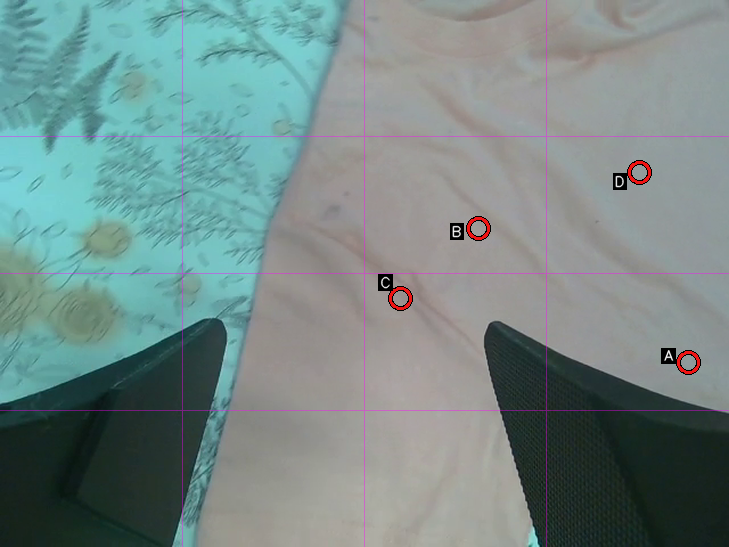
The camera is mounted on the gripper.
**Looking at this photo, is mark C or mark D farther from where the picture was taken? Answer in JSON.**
{"value": "mark D"}

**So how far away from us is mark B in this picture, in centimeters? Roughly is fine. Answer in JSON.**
{"value_cm": 27}

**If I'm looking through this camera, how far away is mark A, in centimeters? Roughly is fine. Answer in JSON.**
{"value_cm": 29}

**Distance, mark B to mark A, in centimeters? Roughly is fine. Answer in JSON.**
{"value_cm": 17}

